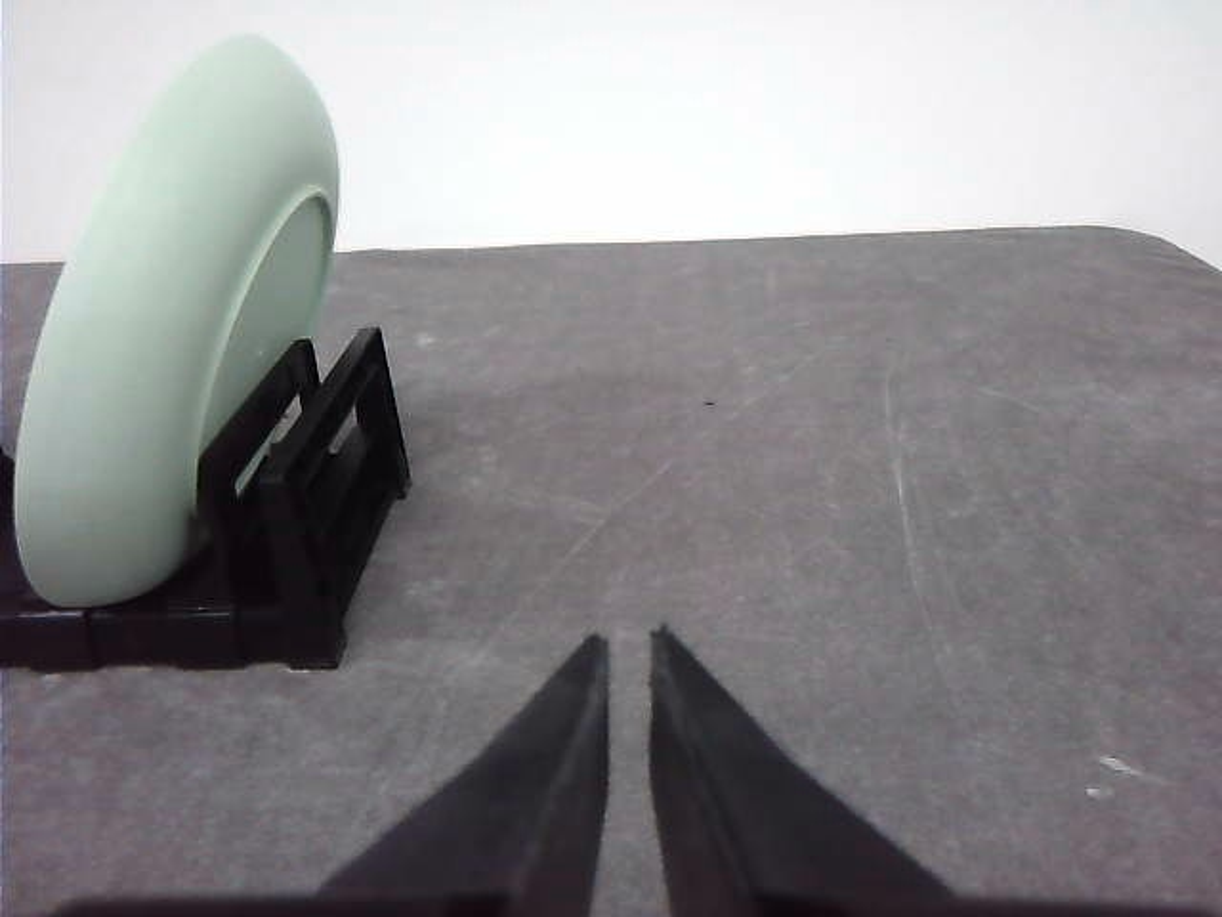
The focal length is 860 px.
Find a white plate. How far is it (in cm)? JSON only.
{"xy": [193, 277], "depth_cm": 22.5}
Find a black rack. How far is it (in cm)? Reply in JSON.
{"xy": [291, 533], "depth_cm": 27.3}
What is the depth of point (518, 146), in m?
0.668
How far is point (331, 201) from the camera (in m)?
0.313
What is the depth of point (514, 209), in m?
0.692
